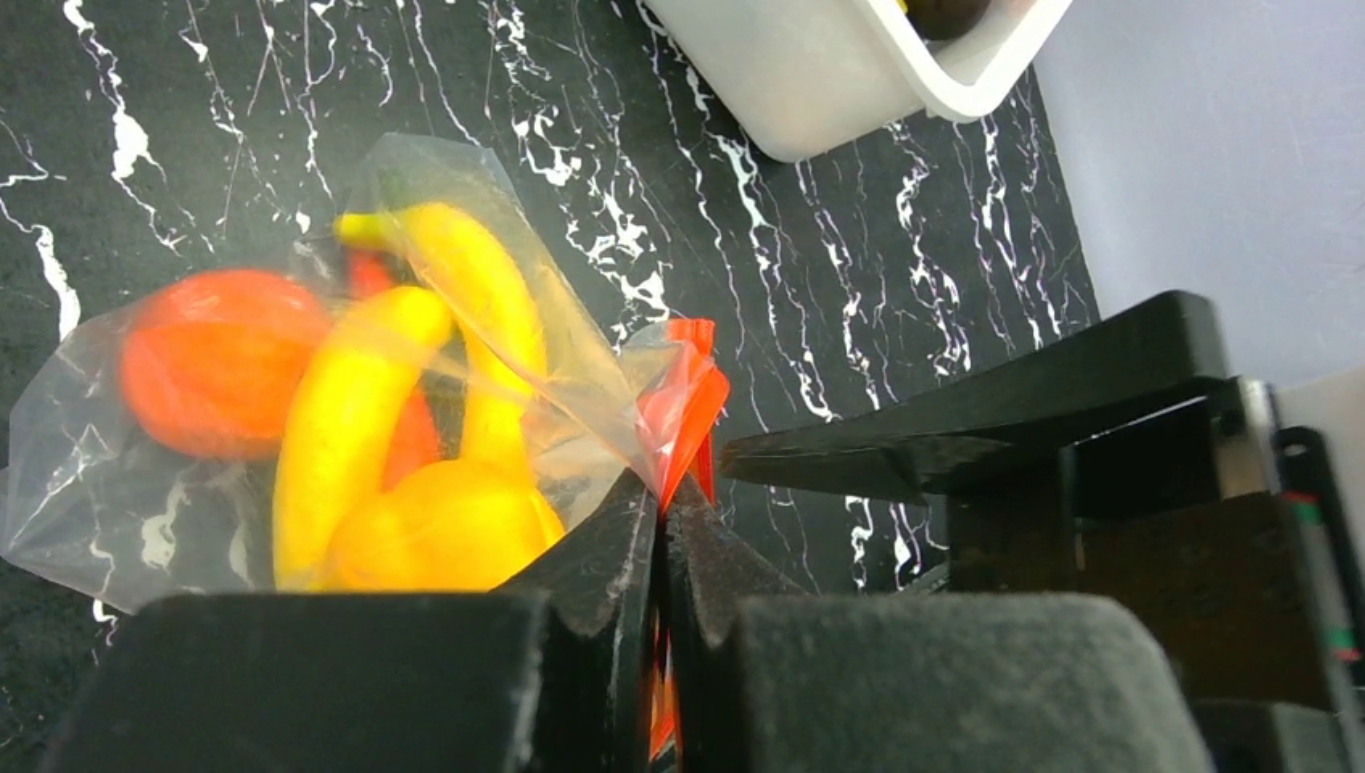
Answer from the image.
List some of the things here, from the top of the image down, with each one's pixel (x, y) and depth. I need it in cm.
- white plastic bin: [804, 78]; 38.1 cm
- orange fruit: [211, 364]; 24.8 cm
- yellow banana: [343, 416]; 23.0 cm
- red chili pepper: [414, 445]; 23.8 cm
- orange fruit: [456, 524]; 20.5 cm

